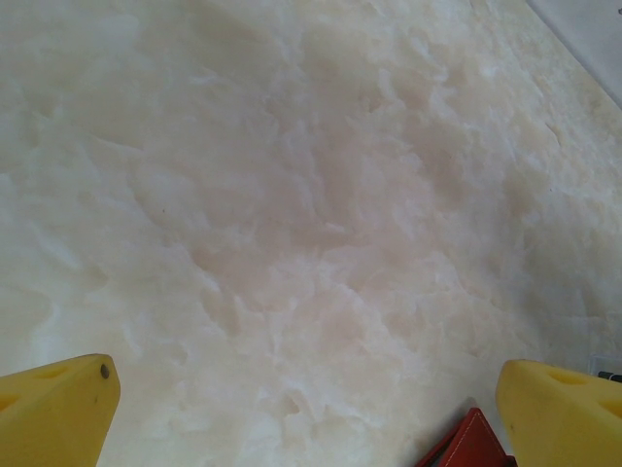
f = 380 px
- From the camera's point of view, is point (x=205, y=420) or point (x=566, y=409) farther away?
- Of point (x=566, y=409) and point (x=205, y=420), the more distant from the viewpoint is point (x=205, y=420).
- From the camera's point of view, is point (x=545, y=338) or point (x=552, y=385) farther away?
- Of point (x=552, y=385) and point (x=545, y=338), the more distant from the viewpoint is point (x=545, y=338).
- From the camera's point of view, is point (x=430, y=331) or point (x=405, y=16) farther away?
- Of point (x=405, y=16) and point (x=430, y=331), the more distant from the viewpoint is point (x=405, y=16).
